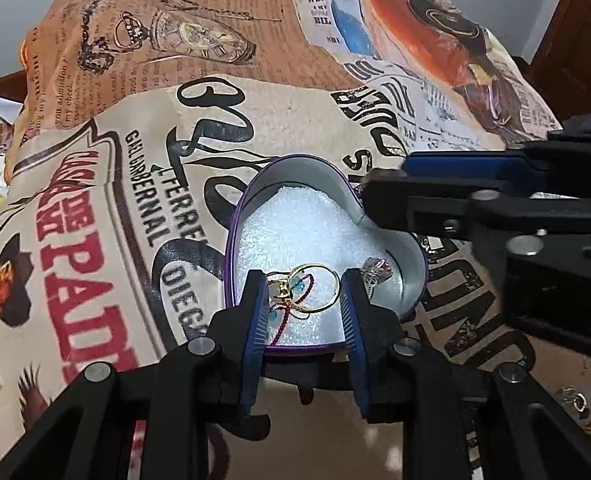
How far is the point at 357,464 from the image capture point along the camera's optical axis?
0.450 feet

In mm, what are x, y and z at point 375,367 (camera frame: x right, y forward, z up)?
(19, 81, -32)

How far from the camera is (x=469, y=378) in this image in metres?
0.07

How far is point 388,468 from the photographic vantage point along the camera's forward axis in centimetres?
13.6

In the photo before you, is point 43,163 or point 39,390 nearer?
point 39,390

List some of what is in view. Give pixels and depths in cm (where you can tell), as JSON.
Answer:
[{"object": "heart-shaped tin", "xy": [396, 248], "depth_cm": 17.7}, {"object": "thin gold ring", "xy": [315, 280]}]

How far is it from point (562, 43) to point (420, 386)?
2216 mm

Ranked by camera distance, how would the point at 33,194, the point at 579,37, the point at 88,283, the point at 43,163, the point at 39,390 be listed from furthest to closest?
the point at 579,37, the point at 43,163, the point at 33,194, the point at 88,283, the point at 39,390

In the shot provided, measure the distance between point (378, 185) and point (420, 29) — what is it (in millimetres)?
514

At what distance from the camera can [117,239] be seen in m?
0.17

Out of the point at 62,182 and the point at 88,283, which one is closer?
the point at 88,283

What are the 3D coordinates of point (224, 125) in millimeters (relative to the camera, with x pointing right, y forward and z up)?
(-53, 246, 85)

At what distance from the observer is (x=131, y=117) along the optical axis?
0.862 feet

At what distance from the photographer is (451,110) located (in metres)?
0.35

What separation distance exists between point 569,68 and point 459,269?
2.04 meters

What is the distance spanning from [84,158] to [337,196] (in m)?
0.20

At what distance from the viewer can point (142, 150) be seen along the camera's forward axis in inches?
9.63

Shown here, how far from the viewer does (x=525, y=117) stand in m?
0.42
